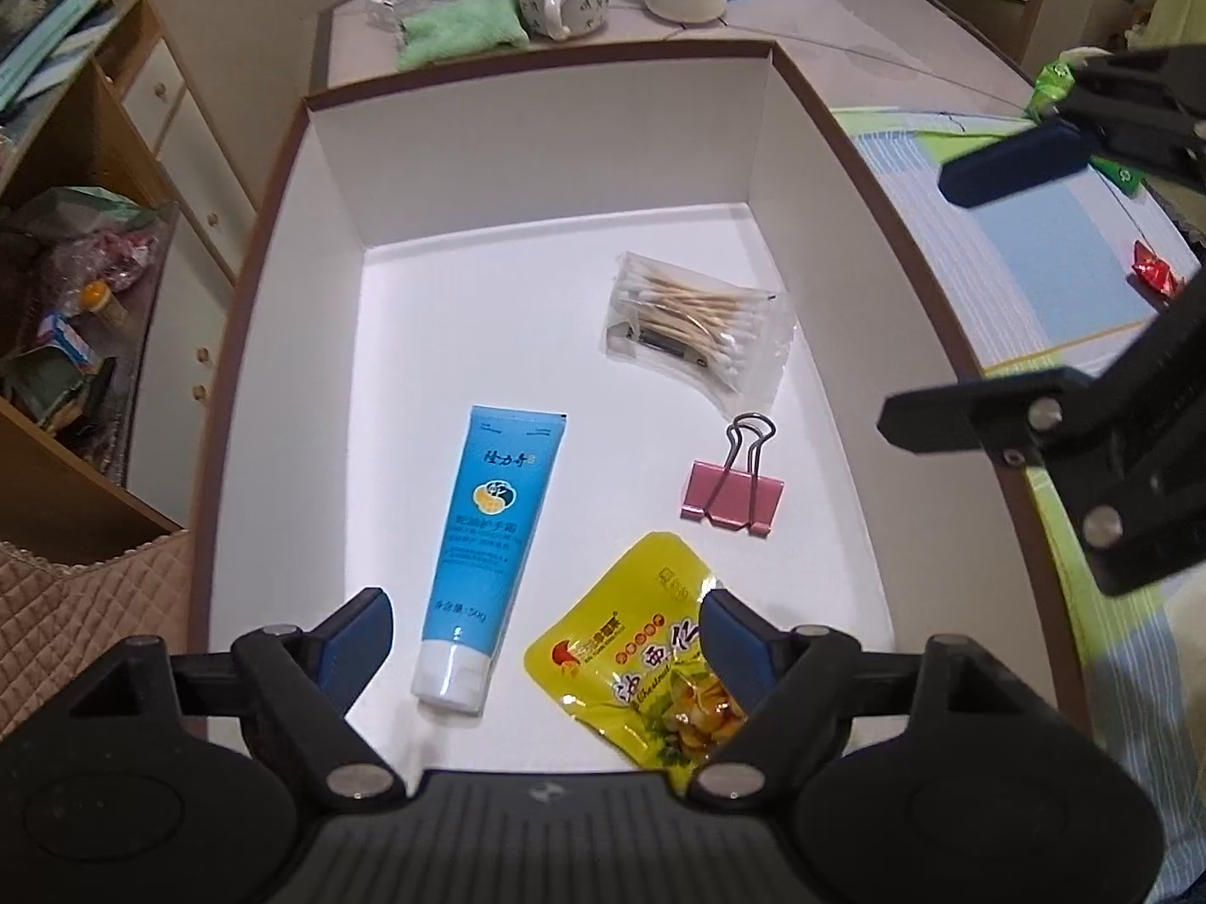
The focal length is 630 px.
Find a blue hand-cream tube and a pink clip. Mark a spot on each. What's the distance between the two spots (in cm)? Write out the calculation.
Blue hand-cream tube: at (512, 447), depth: about 29.6 cm
Pink clip: at (729, 497), depth: about 27.0 cm
Gap across the image: about 9.9 cm
Depth gap = 29.6 - 27.0 = 2.6 cm
Total distance = sqrt(gap across the image^2 + depth gap^2) = sqrt(9.9^2 + 2.6^2) = 10.2 cm
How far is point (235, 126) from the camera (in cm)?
115.6
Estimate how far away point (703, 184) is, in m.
0.351
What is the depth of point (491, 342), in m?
0.332
